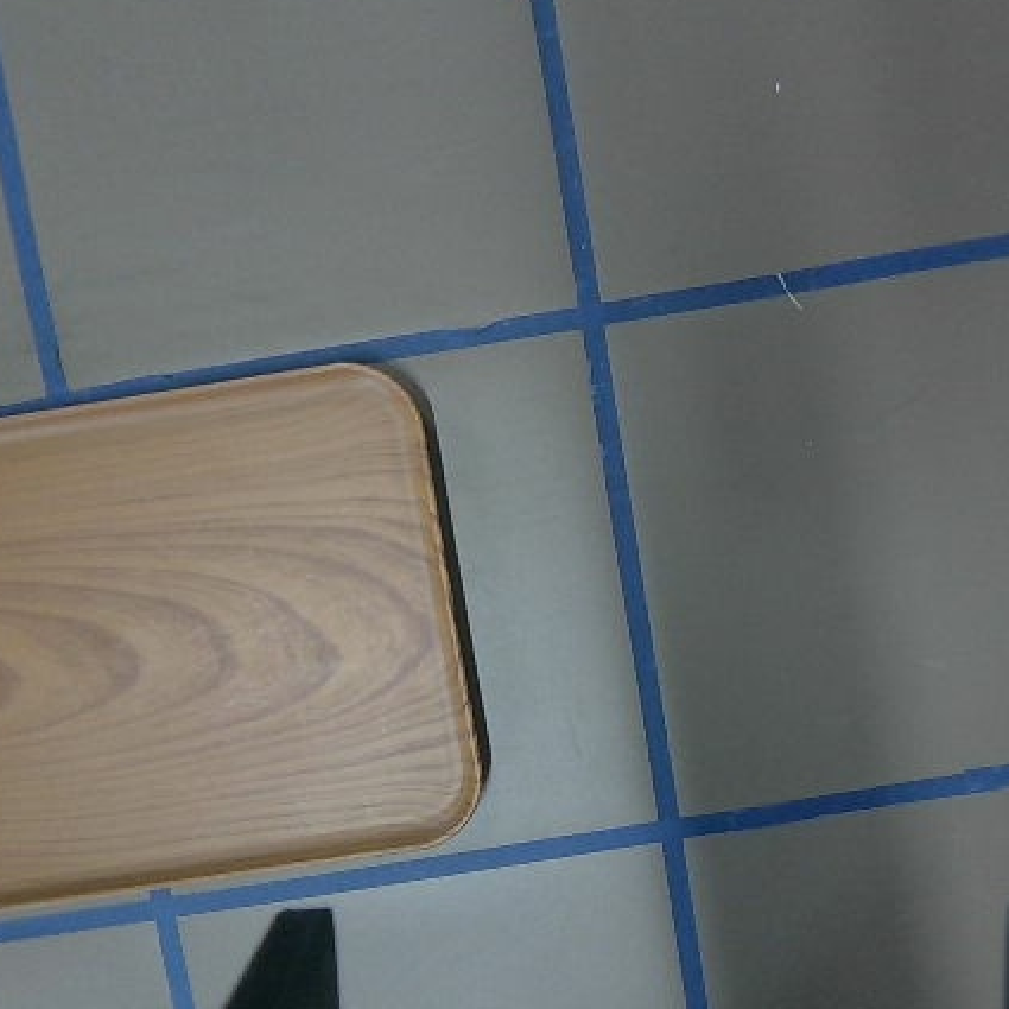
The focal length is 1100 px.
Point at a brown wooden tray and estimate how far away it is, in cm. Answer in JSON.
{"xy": [136, 642], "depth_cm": 50.6}
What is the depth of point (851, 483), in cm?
49.9
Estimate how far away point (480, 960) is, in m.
0.522
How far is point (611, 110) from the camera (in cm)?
48.3
